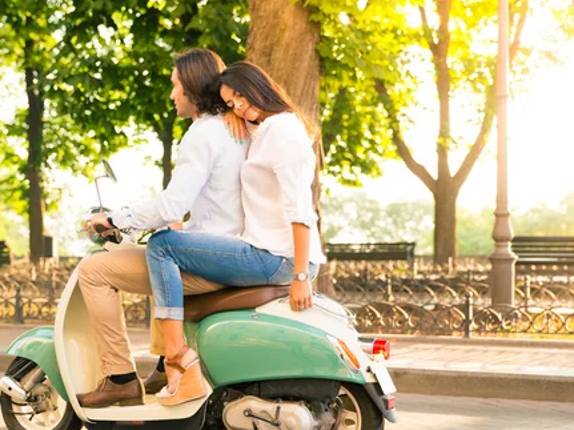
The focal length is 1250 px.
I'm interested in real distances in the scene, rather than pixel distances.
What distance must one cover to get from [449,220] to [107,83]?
334 inches

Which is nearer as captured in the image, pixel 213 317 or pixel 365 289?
pixel 213 317

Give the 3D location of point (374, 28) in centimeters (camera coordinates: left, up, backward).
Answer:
(-152, 324, -2175)

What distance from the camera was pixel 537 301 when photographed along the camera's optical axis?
52.2 ft

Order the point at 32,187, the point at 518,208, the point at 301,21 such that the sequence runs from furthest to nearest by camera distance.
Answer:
the point at 518,208 → the point at 32,187 → the point at 301,21

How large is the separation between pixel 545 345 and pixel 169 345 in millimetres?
7099

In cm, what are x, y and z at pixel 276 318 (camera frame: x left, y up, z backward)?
(5, -48, -579)

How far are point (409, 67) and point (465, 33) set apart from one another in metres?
2.22

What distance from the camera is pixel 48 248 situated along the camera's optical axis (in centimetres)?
3193

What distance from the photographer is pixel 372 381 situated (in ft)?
18.8

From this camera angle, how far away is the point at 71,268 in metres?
23.6

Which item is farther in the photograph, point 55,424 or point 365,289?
point 365,289

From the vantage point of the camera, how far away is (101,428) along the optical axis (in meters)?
6.14

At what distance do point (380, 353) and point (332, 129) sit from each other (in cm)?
1994

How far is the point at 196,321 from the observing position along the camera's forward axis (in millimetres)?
5944

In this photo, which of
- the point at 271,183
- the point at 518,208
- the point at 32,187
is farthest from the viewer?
the point at 518,208

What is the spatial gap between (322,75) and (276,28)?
97 centimetres

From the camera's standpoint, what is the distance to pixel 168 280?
18.8ft

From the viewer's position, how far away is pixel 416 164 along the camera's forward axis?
27.9 metres

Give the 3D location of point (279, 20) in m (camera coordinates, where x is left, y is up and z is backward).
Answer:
(0.09, 2.13, -13.72)

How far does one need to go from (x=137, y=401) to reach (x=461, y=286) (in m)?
12.6

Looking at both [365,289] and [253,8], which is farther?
[365,289]

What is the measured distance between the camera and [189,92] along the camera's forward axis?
6.02m
